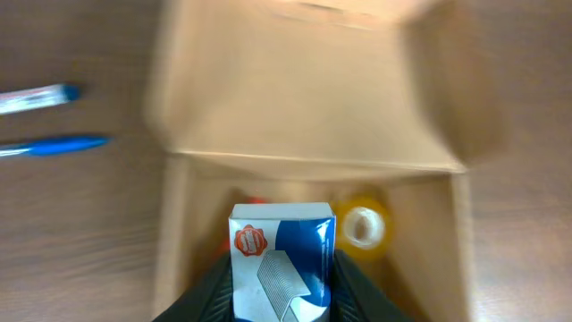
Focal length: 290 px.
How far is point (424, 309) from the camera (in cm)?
22.5
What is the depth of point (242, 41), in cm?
20.1
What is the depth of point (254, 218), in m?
0.082
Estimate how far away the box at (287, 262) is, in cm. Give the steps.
Physical span ≈ 2.9 cm
Edge pixels: (231, 262), (332, 262)
Span in pixels = 332 - 231 = 101 px
Depth = focal length · physical span / span in pixels = 290 · 2.9 / 101 = 8.3 cm
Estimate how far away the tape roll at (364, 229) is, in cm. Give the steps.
Physical span ≈ 5.6 cm
Edge pixels: (361, 198), (366, 259)
Span in pixels = √((366 - 361)² + (259 - 198)²) = 61 px
Depth = focal length · physical span / span in pixels = 290 · 5.6 / 61 = 26.6 cm
